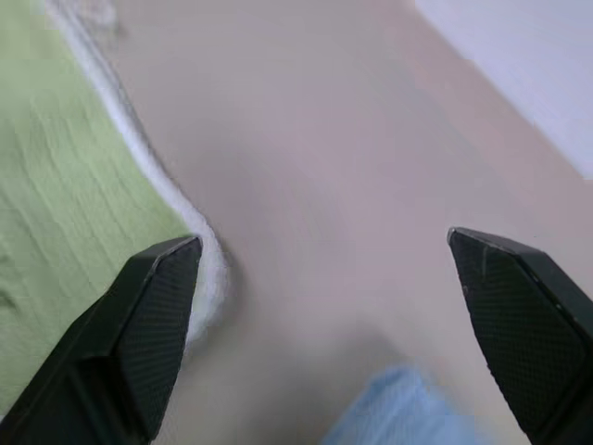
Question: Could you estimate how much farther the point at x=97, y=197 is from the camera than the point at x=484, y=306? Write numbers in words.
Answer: ten centimetres

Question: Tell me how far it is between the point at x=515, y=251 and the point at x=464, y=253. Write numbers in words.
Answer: two centimetres

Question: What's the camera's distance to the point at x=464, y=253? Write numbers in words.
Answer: nine centimetres

